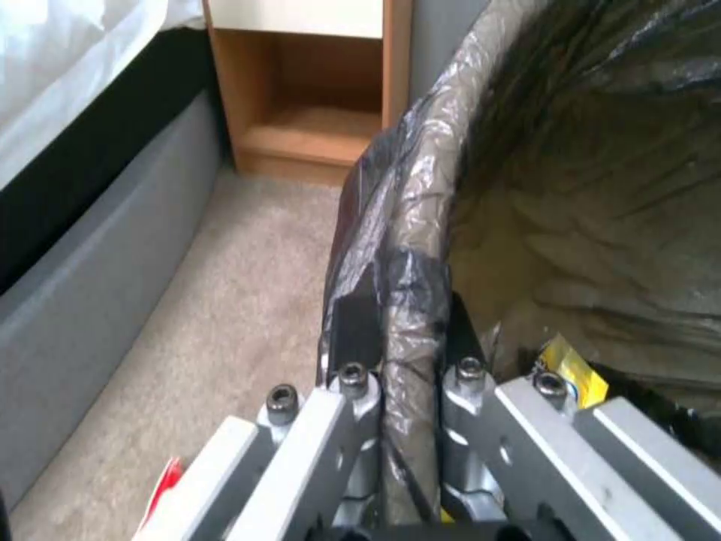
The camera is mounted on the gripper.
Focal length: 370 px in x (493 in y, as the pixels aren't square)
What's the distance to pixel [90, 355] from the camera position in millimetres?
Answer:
560 millimetres
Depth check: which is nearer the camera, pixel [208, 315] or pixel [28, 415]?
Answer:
pixel [28, 415]
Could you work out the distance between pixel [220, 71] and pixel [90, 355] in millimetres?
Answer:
507 millimetres
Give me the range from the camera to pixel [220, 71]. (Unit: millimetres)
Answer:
808 millimetres
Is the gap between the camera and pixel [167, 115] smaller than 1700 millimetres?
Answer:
yep
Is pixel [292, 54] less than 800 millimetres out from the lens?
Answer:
nope
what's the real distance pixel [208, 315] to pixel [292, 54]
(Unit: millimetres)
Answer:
669 millimetres
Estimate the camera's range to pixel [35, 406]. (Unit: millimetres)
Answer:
489 millimetres
